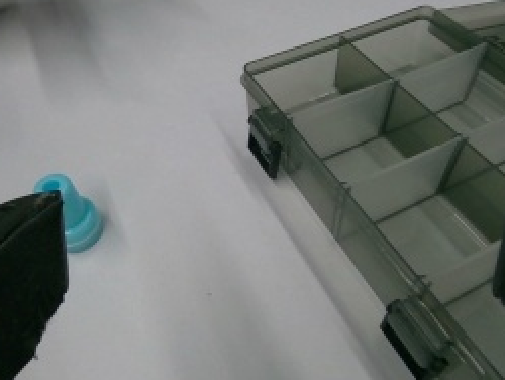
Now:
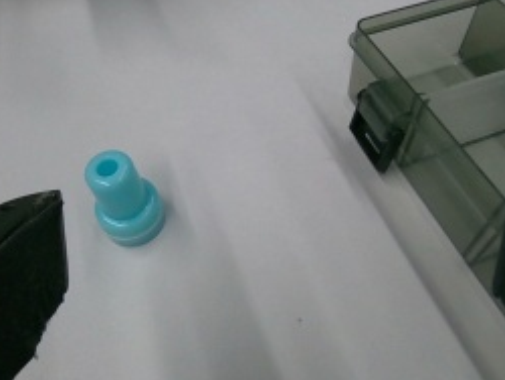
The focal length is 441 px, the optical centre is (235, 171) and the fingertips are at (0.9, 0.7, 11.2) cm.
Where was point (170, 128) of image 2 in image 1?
[107, 157]
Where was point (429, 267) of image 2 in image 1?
[309, 247]
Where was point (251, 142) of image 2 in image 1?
[172, 164]
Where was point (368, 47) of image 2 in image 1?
[253, 84]
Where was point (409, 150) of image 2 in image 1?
[291, 159]
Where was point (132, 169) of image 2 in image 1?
[72, 188]
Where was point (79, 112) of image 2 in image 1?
[30, 149]
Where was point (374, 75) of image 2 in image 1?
[258, 105]
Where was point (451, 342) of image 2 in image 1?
[324, 300]
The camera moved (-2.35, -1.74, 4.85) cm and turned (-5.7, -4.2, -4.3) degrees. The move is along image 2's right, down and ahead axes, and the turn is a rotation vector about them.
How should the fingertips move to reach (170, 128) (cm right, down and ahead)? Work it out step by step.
Same point in image 1: (107, 157)
Lens distortion: small
Corrected for the turn = (107, 157) rotated by (5.7, 4.2, 4.3) degrees = (143, 105)
Shift in x = 143 - 170 = -27 px
Pixels from centre = 143 - 235 = -92 px
Depth = (focal length × move right - pixels from centre × move ahead) / shift = (441 × (-2.35) - (-92) × 4.85) / (-27) = (-1036.35 - (-446.2)) / (-27) = -590.15 / (-27) = 21.9 cm
Right of the camera = (x - centre x) × depth / focal length = (170 - 235) × 21.9 / 441 = -3.2 cm
Down from the camera = (y - centre y) × depth / focal length = (128 - 171) × 21.9 / 441 = -2.1 cm
From the fingertips = (right, down, depth) - fingertips = (-3.2, -2.1, 21.9) - (0.9, 0.7, 11.2) = (-4.1, -2.8, 10.7) cm
Between the fingers? no
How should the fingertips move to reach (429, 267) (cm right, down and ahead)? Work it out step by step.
Same point in image 1: (309, 247)
Lens distortion: small
Corrected for the turn = (309, 247) rotated by (5.7, 4.2, 4.3) degrees = (337, 210)
Shift in x = 337 - 429 = -92 px
Pixels from centre = 337 - 235 = 102 px
Depth = (focal length × move right - pixels from centre × move ahead) / shift = (441 × (-2.35) - 102 × 4.85) / (-92) = (-1036.35 - 494.7) / (-92) = -1531.05 / (-92) = 16.6 cm
Right of the camera = (x - centre x) × depth / focal length = (429 - 235) × 16.6 / 441 = 7.3 cm
Down from the camera = (y - centre y) × depth / focal length = (267 - 171) × 16.6 / 441 = 3.6 cm
From the fingertips = (right, down, depth) - fingertips = (7.3, 3.6, 16.6) - (0.9, 0.7, 11.2) = (6.4, 2.9, 5.4) cm
Between the fingers? no
